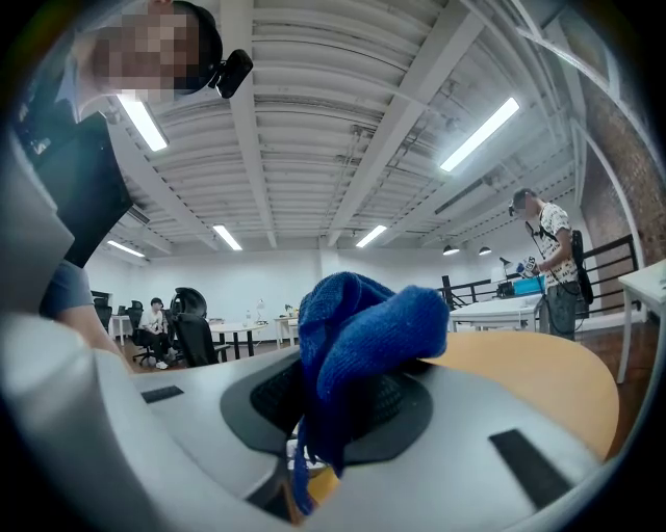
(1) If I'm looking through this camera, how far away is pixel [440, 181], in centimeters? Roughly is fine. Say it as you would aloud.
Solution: two hundred thirty-four centimetres
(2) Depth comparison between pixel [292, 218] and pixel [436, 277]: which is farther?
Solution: pixel [436, 277]
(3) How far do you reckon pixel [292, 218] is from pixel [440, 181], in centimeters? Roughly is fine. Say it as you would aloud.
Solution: three hundred five centimetres
